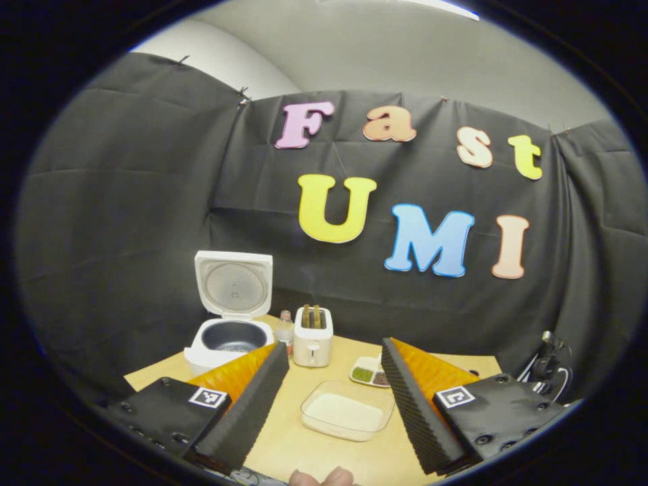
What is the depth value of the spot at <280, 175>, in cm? 102.2 centimetres
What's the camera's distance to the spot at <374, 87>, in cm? 86.1 centimetres
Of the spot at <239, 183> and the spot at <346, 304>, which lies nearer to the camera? the spot at <346, 304>
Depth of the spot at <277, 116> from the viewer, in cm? 103.7 centimetres
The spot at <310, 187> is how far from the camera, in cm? 96.8 centimetres
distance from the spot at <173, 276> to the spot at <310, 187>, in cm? 84.7 centimetres
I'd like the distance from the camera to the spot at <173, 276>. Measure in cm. 88.7 centimetres
